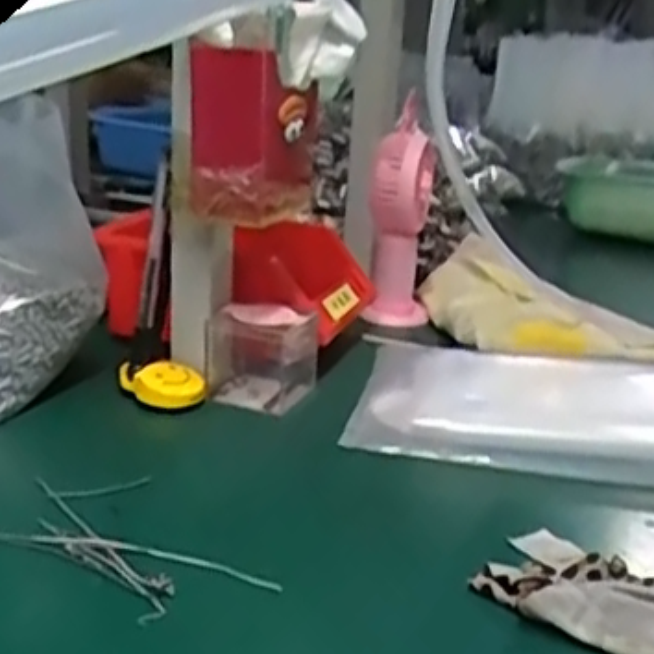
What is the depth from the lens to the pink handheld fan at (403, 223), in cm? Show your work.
Edge pixels: (413, 89), (401, 327)
Actual size parallel to the image plane ~ 19.4 cm
Size in the image = sqrt((413 - 401)**2 + (327 - 89)**2) = 238 px
Focal length ~ 1040 px
Depth = focal length * actual size / size in the image = 1040 * 19.4 / 238 = 84.8 cm
